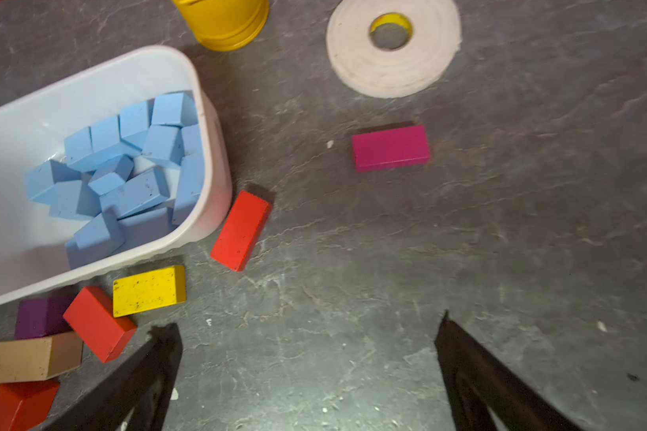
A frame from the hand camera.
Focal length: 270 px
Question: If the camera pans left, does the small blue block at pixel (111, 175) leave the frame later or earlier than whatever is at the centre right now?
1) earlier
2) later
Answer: 2) later

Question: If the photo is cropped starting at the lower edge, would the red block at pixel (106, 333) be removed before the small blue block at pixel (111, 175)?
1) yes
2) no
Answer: 1) yes

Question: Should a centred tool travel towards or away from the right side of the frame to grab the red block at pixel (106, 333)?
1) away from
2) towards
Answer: 1) away from

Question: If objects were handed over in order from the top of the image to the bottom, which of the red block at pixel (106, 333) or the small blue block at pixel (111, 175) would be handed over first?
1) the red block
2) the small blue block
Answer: 2) the small blue block

